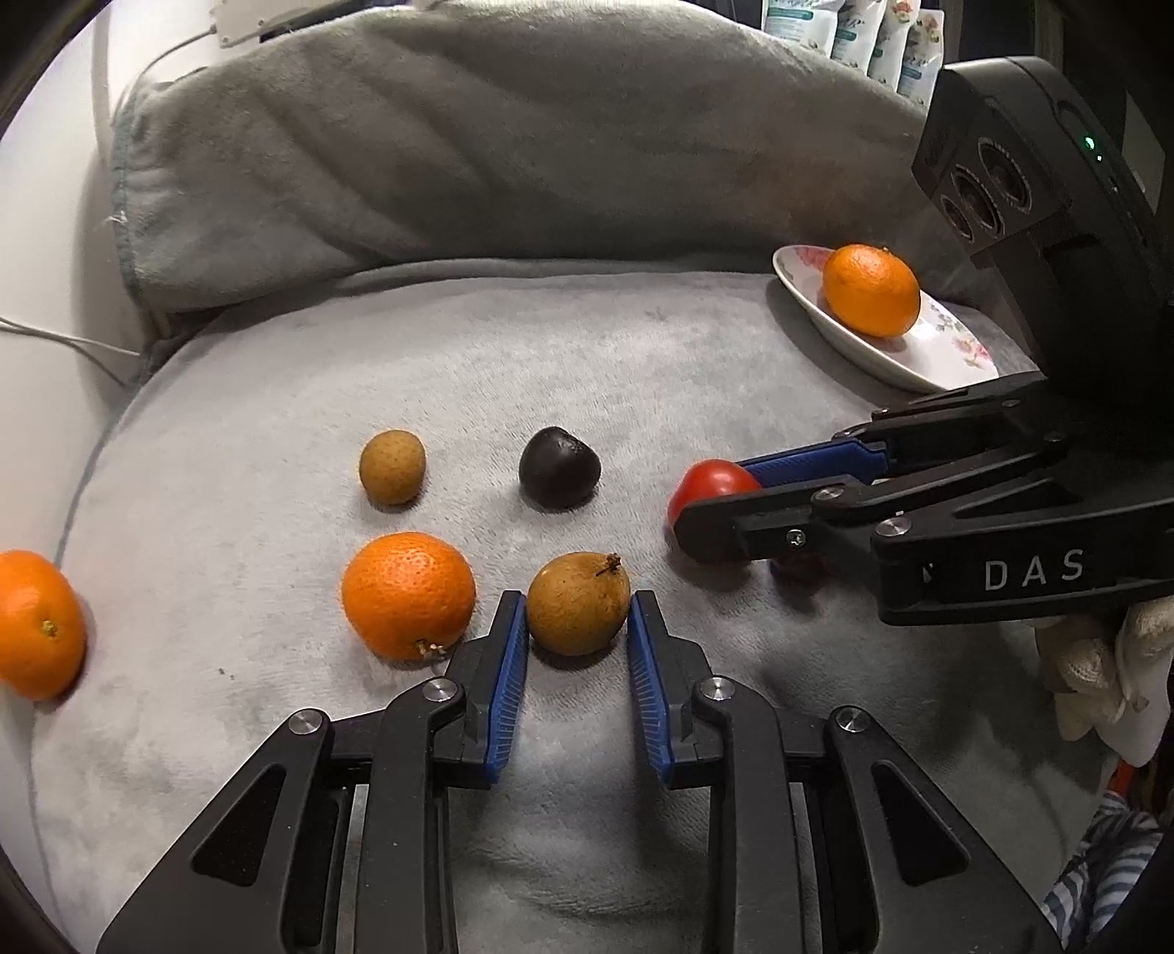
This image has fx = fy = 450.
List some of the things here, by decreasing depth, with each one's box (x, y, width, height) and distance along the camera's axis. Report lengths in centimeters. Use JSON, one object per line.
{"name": "white floral plate", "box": [773, 245, 225, 148], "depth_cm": 24.0}
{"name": "black round fruit", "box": [519, 426, 82, 83], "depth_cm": 14.6}

